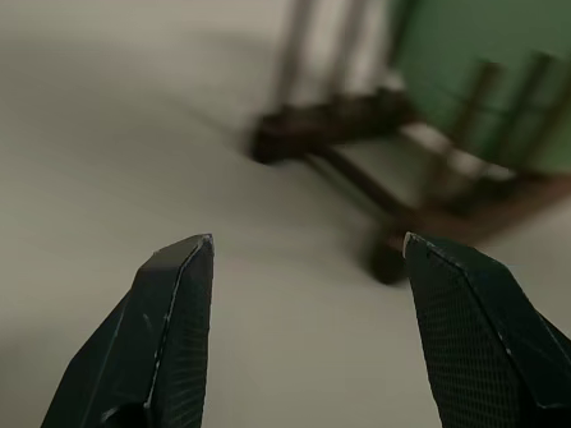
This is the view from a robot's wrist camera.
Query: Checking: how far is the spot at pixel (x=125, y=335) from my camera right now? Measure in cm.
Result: Roughly 6.7 cm from the viewpoint.
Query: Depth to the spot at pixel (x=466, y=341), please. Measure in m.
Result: The spot at pixel (x=466, y=341) sits about 0.076 m away.
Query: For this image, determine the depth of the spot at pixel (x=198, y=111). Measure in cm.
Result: Looks like 29.1 cm.
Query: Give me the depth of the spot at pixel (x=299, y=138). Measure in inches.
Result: It's roughly 10.6 in from the lens.
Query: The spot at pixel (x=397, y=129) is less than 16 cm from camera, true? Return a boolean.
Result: false
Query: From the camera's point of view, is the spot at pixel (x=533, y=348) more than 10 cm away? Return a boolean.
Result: false
